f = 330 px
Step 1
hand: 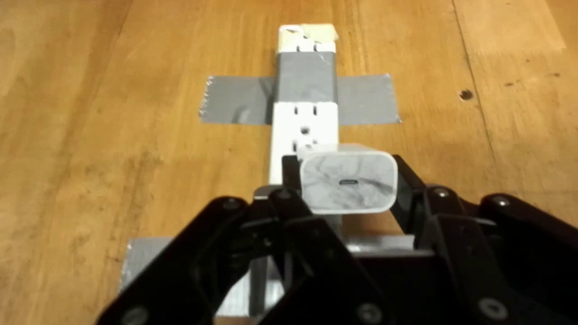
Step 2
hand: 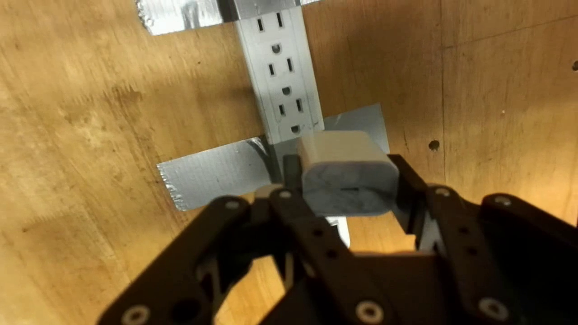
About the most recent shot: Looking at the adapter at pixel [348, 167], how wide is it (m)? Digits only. 0.042
